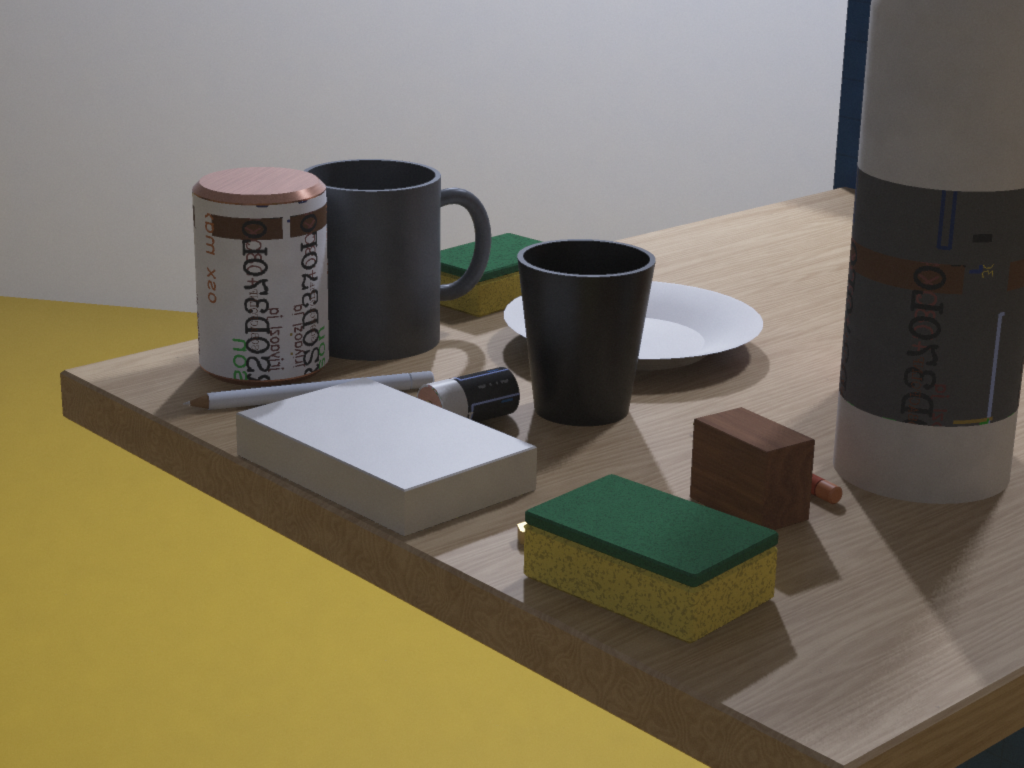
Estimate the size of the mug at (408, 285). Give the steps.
Physical size ~ 12.3 cm
Edges: (392, 160), (418, 354)
Apparent size = sqrt((418 - 392)**2 + (354 - 160)**2) = 196 px
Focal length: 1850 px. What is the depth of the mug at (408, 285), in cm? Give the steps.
Distance from the camera = focal length * physical size / apparent size = 1850 * 12.3 / 196 = 116.1 cm
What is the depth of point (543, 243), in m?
1.00
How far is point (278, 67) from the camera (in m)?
3.53
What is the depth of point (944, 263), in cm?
85.5
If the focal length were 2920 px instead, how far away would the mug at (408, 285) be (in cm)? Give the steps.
Distance from the camera = focal length * physical size / apparent size = 2920 * 12.3 / 196 = 183.2 cm
